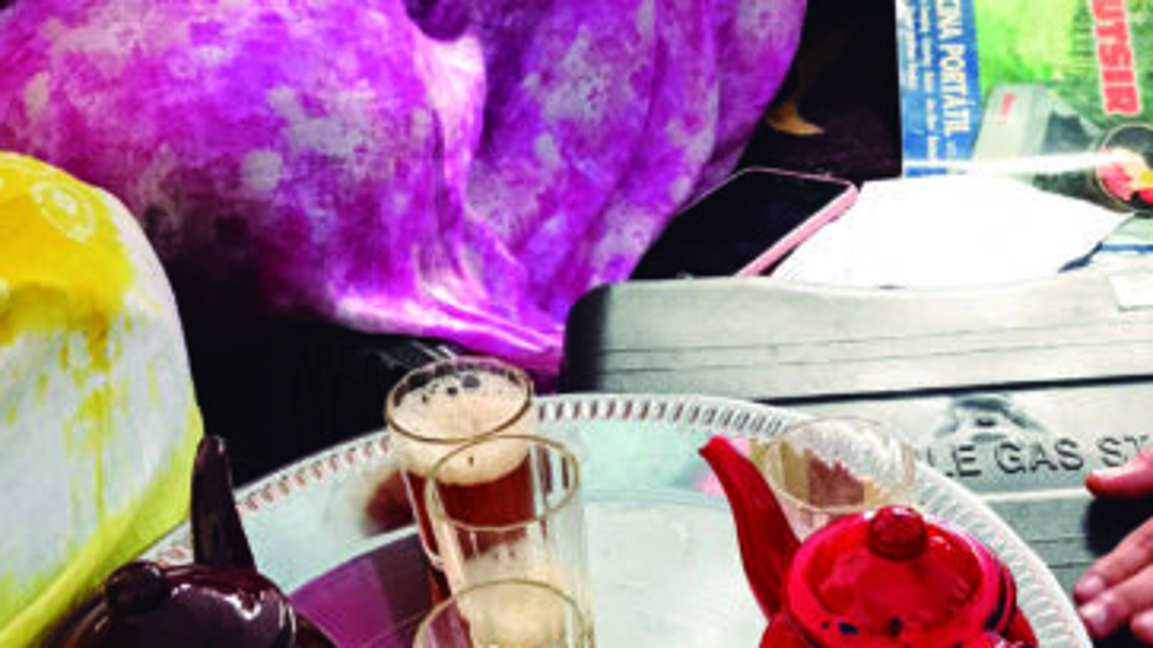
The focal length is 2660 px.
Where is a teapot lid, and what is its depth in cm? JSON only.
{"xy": [897, 592], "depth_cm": 105.8}
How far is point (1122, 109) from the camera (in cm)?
196.9
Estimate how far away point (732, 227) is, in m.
1.911
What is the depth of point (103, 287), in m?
1.279
